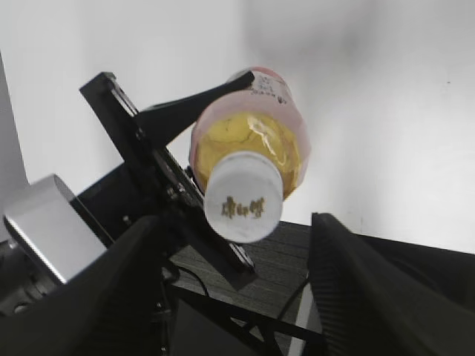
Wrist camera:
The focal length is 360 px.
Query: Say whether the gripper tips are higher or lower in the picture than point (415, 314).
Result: Higher.
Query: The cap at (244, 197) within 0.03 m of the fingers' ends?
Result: Yes.
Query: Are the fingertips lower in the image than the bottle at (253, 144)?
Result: Yes.
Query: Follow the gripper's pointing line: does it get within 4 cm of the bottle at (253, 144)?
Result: Yes.
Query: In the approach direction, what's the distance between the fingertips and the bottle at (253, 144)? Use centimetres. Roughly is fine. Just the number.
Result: 4
